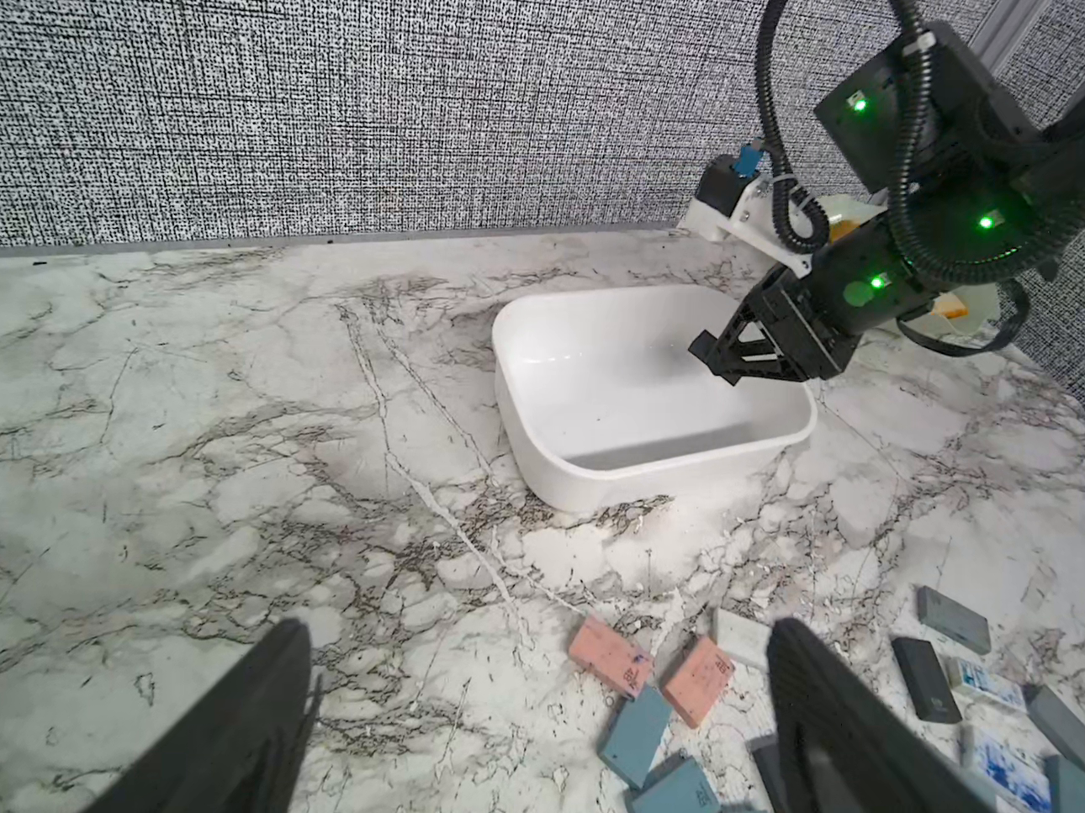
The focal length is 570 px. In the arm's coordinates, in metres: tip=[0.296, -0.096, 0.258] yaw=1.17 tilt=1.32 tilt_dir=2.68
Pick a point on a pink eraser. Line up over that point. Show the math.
Pink eraser: pixel (603, 649)
Going straight down, the gripper lands: below the picture
Gap right in the picture ≈ 0.097 m
Gap up in the picture ≈ 0.091 m
Picture right, in the arm's axes = (cos(yaw), sin(yaw)) = (cos(1.17), sin(1.17)) = (0.390, 0.921)
Picture up, in the arm's axes = (-sin(yaw), cos(yaw)) = (-0.921, 0.390)
Move = gap right * picture right + gap up * picture up = 0.097 * (0.390, 0.921) + 0.091 * (-0.921, 0.390) = (-0.046, 0.125) m
New position = tip + move = (0.296, -0.096) + (-0.046, 0.125) = (0.250, 0.029) m
Distance to move = sqrt((-0.046)^2 + 0.125^2) = 0.133 m
Already lined up (within 0.02 m)? 0.133 >= 0.02, so no
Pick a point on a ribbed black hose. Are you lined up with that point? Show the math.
Ribbed black hose: pixel (1068, 219)
Going straight down, the gripper lands: below the picture
Gap right in the picture ≈ 0.235 m
Gap up in the picture ≈ 0.171 m
Picture right, in the arm's axes = (cos(yaw), sin(yaw)) = (cos(1.17), sin(1.17)) = (0.390, 0.921)
Picture up, in the arm's axes = (-sin(yaw), cos(yaw)) = (-0.921, 0.390)
Move = gap right * picture right + gap up * picture up = 0.235 * (0.390, 0.921) + 0.171 * (-0.921, 0.390) = (-0.066, 0.283) m
New position = tip + move = (0.296, -0.096) + (-0.066, 0.283) = (0.230, 0.187) m
Distance to move = sqrt((-0.066)^2 + 0.283^2) = 0.291 m
Lined up (within 0.02 m)? 0.291 >= 0.02, so no
